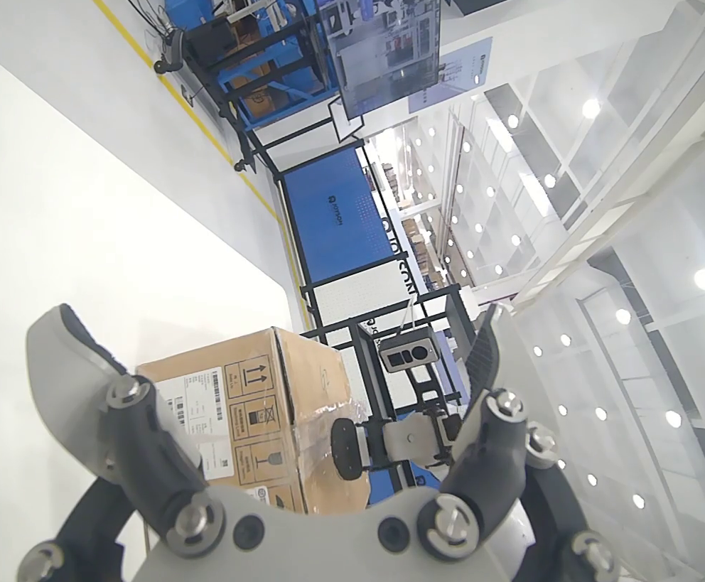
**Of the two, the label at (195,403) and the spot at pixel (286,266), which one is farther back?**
The spot at pixel (286,266)

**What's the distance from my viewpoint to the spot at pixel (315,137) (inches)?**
~149.0 inches

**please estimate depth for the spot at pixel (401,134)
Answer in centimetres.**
~501.0 centimetres

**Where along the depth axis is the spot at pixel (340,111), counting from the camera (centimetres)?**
~297.5 centimetres

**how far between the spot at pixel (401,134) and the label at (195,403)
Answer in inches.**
~210.1 inches

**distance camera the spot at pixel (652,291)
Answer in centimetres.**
~453.9 centimetres

